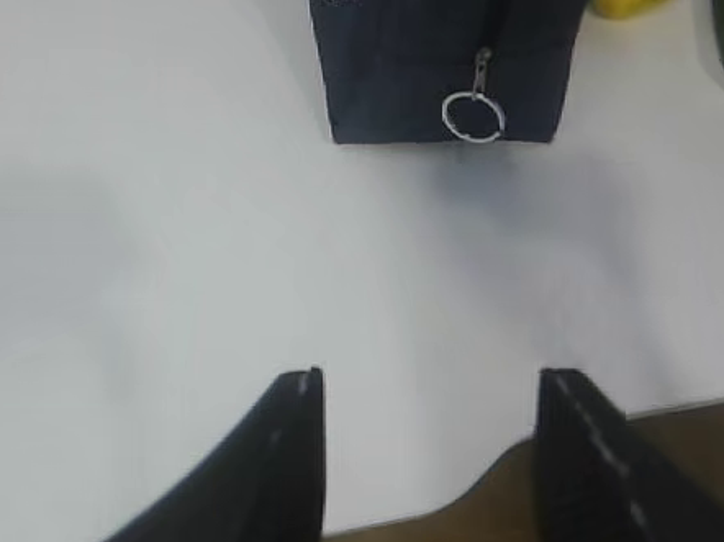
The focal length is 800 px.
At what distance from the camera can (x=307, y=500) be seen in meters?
0.105

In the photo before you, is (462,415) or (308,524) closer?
(308,524)

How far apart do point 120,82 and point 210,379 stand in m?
0.153

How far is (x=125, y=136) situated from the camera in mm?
383

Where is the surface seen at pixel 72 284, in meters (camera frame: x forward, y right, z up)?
(0.357, -0.123, -0.005)

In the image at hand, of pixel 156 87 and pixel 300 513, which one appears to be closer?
pixel 300 513

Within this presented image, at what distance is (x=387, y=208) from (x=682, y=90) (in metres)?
0.181

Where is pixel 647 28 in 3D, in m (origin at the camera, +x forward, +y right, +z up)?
(0.437, 0.161, 0.137)

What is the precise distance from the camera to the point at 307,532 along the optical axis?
0.349 feet

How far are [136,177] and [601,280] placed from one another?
0.223 m

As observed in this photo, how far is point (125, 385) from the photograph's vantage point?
1.130 feet

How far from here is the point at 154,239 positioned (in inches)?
14.43

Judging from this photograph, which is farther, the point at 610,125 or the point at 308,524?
the point at 610,125

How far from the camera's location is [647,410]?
14.15 inches

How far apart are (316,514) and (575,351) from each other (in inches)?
10.68

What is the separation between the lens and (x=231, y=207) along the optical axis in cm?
37.5

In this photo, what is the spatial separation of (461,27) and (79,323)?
0.200m

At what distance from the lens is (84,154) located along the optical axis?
0.379 meters

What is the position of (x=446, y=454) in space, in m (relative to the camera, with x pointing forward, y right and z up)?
(0.345, 0.036, -0.078)

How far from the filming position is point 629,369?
0.364 m

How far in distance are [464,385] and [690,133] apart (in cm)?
18.8
